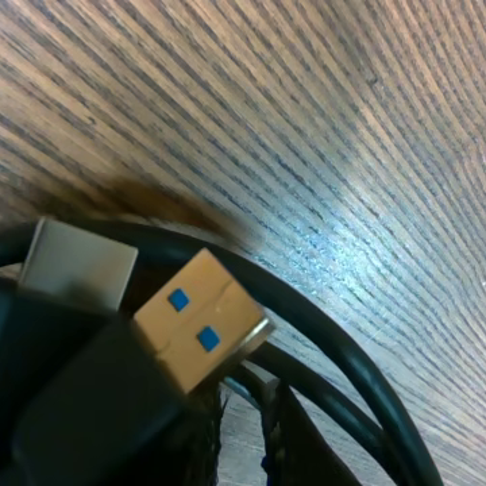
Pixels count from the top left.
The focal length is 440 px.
Determine whether the plug near <201, 323> is wider than 4 centimetres. Reply YES or NO. Answer: NO
